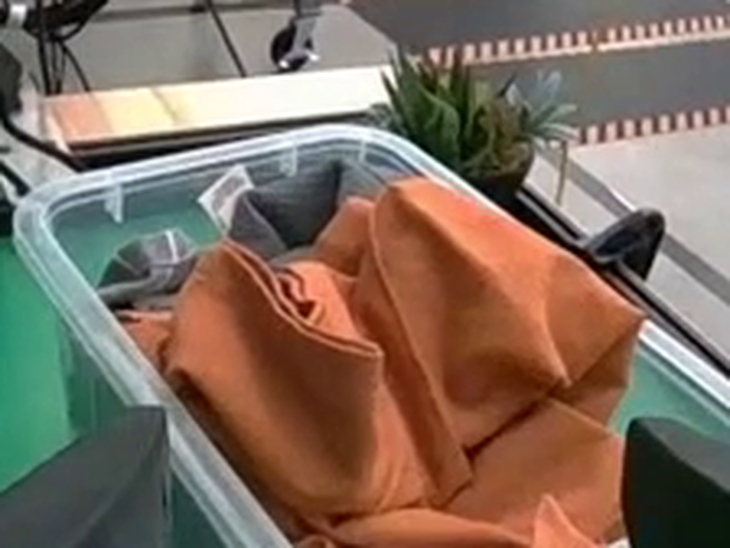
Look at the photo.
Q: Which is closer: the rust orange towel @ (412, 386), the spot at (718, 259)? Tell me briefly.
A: The rust orange towel @ (412, 386).
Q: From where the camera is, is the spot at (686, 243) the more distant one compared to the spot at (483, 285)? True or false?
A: True
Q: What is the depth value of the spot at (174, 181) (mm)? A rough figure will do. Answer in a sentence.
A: I'd estimate 449 mm.
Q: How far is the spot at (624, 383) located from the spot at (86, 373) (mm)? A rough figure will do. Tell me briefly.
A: 200 mm
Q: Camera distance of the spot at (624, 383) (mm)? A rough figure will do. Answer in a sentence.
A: I'd estimate 386 mm.
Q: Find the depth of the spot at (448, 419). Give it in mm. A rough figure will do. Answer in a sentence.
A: The camera is 383 mm from the spot at (448, 419).
